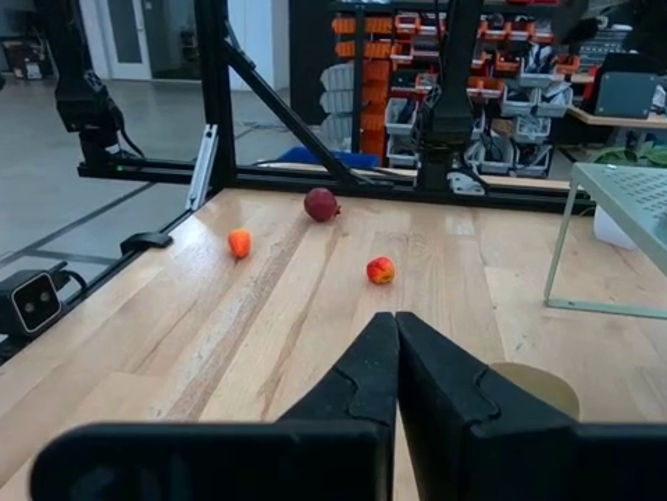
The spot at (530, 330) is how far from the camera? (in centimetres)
Around 43 cm
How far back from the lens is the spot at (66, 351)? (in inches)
Around 15 in
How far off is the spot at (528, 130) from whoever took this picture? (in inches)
Around 85 in
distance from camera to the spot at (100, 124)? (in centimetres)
Around 79 cm
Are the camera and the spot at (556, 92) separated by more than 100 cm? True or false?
True
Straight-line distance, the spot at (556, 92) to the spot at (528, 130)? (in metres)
Around 0.20 m
